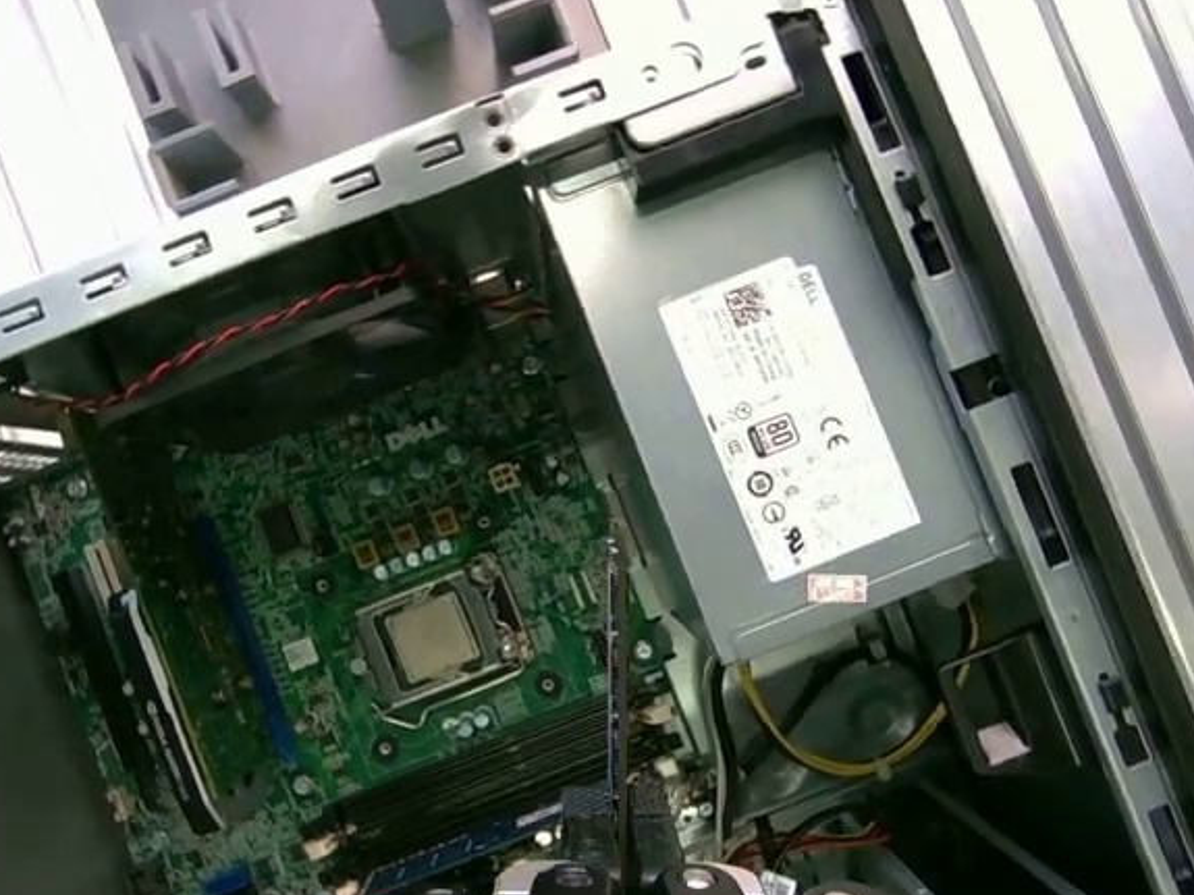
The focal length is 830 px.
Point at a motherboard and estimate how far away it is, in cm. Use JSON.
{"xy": [329, 636], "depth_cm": 35.3}
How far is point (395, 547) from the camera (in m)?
0.35
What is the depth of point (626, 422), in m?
0.22
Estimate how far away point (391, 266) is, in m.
0.22
